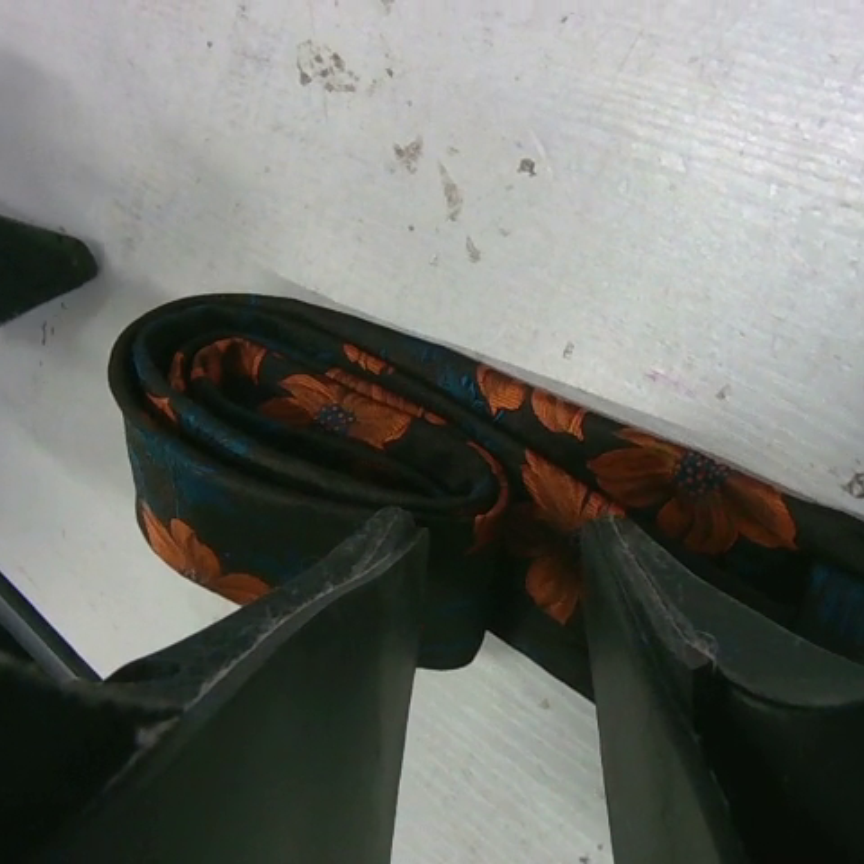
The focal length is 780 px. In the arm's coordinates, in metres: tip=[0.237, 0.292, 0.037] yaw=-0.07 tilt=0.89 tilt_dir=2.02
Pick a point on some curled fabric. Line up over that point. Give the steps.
Curled fabric: pixel (306, 418)
Where the gripper would land: (544, 508)
Gap right in the image ≈ -0.061 m
Gap up in the image ≈ 0.016 m
Image right, in the arm's axes = (cos(yaw), sin(yaw)) = (cos(-0.07), sin(-0.07)) = (0.998, -0.070)
Image up, in the arm's axes = (-sin(yaw), cos(yaw)) = (0.070, 0.998)
Move = gap right × image right + gap up × image up = -0.061 × (0.998, -0.070) + 0.016 × (0.070, 0.998) = (-0.060, 0.020) m
Goal = tip + move = (0.237, 0.292) + (-0.060, 0.020) = (0.177, 0.312) m
Length of the move = √((-0.060)² + 0.020²) = 0.063 m
Lined up before the move (within 0.02 m)? 0.063 ≥ 0.02, so no
